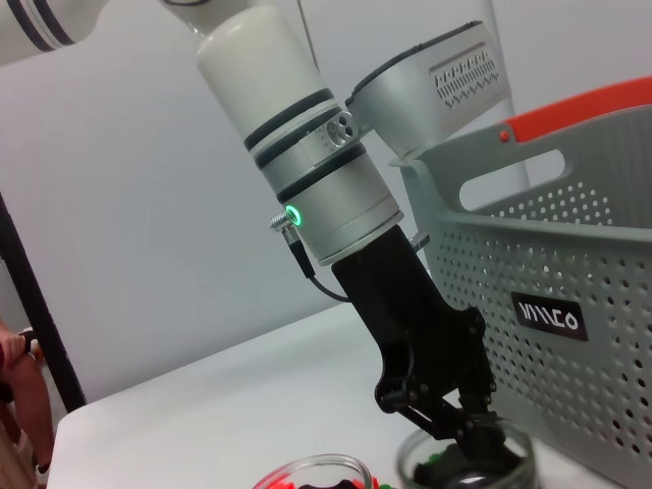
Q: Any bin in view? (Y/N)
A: Y.
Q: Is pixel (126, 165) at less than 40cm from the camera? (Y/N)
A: N.
